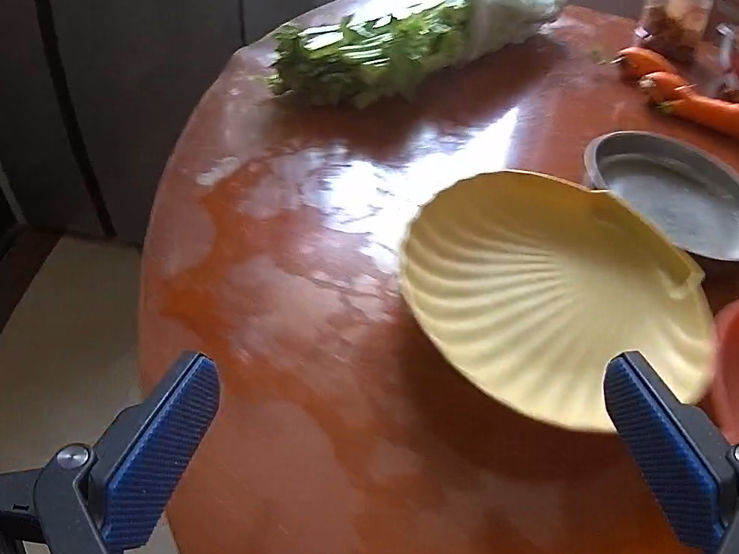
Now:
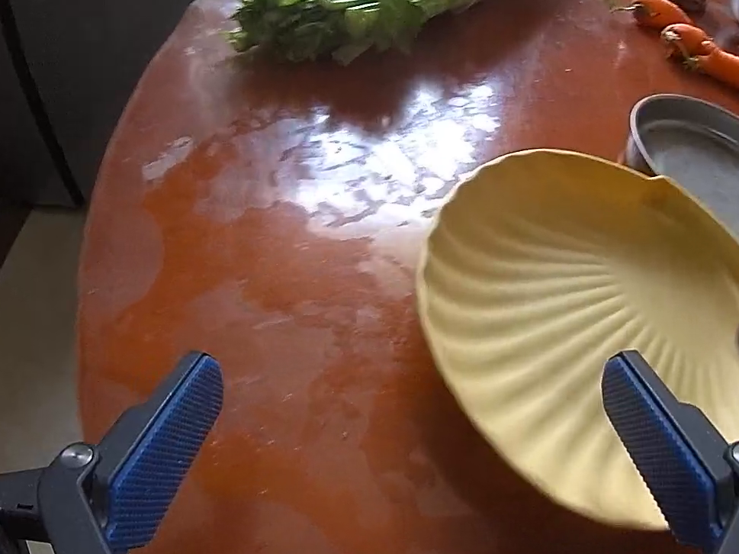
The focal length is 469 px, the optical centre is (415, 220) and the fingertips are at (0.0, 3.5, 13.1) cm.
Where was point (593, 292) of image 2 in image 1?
[543, 275]
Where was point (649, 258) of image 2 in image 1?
[591, 253]
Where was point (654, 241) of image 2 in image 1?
[596, 240]
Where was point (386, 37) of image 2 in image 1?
[393, 87]
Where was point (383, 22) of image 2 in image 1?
[391, 75]
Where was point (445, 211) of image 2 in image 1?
[424, 209]
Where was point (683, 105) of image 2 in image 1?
[644, 140]
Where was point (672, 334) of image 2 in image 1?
[609, 310]
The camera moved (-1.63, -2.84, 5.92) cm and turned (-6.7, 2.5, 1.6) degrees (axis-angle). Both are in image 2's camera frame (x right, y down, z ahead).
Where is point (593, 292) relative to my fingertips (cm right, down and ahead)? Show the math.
Same point in image 1: (543, 275)
Lens distortion: small
With the camera's turn undone = (543, 275) rotated by (6.7, -2.5, -1.6) degrees = (521, 216)
Disparity in y = 216 − 292 = -76 px
Pixels from centre = 216 − 220 = -4 px
Depth = (focal length × move down − pixels from centre × move ahead) / disparity = (469 × (-2.84) − (-4) × 5.92) / (-76) = (-1331.96 − (-23.68)) / (-76) = -1308.28 / (-76) = 17.2 cm
Right of the camera ≈ 6.9 cm
Down from the camera ≈ 2.8 cm
From the fingertips = (right, down, depth) − fingertips = (6.9, 2.8, 17.2) − (0.0, 3.5, 13.1) = (6.9, -0.7, 4.1) cm
Is that point where the fingertips would close? no
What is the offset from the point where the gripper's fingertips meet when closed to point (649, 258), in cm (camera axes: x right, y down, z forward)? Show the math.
Same point in image 1: (591, 253)
Lens distortion: too large to triangulate
Depth ≈ 18.0 cm
Right of the camera ≈ 9.8 cm
Down from the camera ≈ 1.6 cm
From the fingertips = (right, down, depth) − fingertips = (9.8, 1.6, 18.0) − (0.0, 3.5, 13.1) = (9.8, -1.9, 4.9) cm
Is that point where the fingertips would close? no
